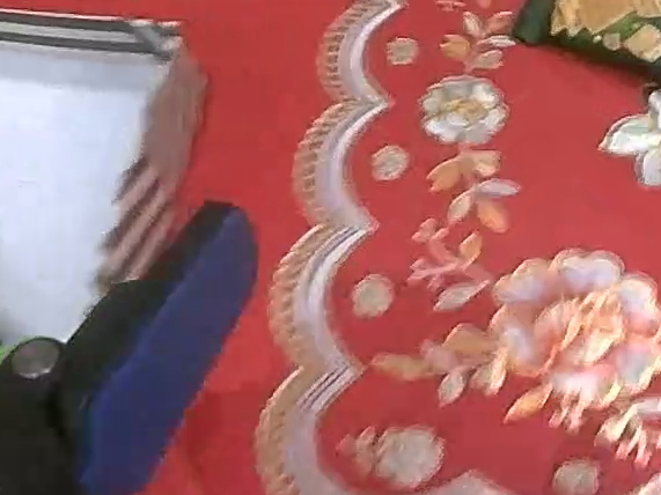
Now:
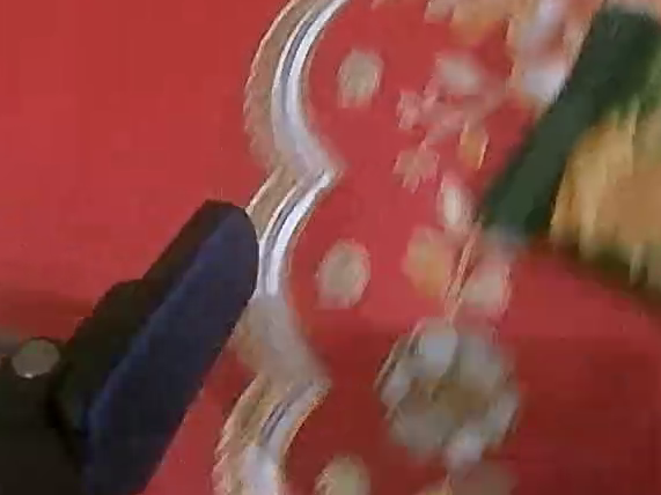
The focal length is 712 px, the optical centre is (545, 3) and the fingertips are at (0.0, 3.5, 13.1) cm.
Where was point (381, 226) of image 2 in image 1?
[427, 30]
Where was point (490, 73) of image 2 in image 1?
out of view
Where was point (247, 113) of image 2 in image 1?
out of view
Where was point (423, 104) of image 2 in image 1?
out of view
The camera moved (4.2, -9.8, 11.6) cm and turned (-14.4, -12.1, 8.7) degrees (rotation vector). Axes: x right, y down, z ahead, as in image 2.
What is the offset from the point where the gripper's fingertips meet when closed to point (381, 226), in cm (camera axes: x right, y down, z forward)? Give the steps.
In image 1: (427, 30)
Lens distortion: large, but it mostly cancels out here
With the camera's turn undone = (427, 30) rotated by (14.4, 12.1, -8.7) degrees = (570, -144)
Disparity in y = -144 - 226 = -370 px
Pixels from centre = -144 - 3 = -147 px
Depth = (focal length * move down - pixels from centre * move ahead) / disparity = (712 * (-9.8) - (-147) * 11.6) / (-370) = (-6977.6 - (-1705.2)) / (-370) = -5272.4 / (-370) = 14.2 cm
Right of the camera: about -3.4 cm
Down from the camera: about 4.7 cm
Offset = (right, down, depth) - fingertips = (-3.4, 4.7, 14.2) - (0.0, 3.5, 13.1) = (-3.4, 1.2, 1.1) cm
Would closing now pinch that exact spot? maybe
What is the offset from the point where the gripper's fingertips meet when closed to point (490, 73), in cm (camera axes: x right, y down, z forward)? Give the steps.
In image 1: out of view, so can't triangulate
Depth by eye: about 15.0 cm
Right of the camera = (x - centre x) * depth / focal length = (490 - 545) * 15.0 / 712 = -1.2 cm
Down from the camera = (y - centre y) * depth / focal length = (73 - 3) * 15.0 / 712 = 1.5 cm
Offset = (right, down, depth) - fingertips = (-1.2, 1.5, 15.0) - (0.0, 3.5, 13.1) = (-1.2, -2.0, 1.9) cm
Would closing now pinch that exact spot? no
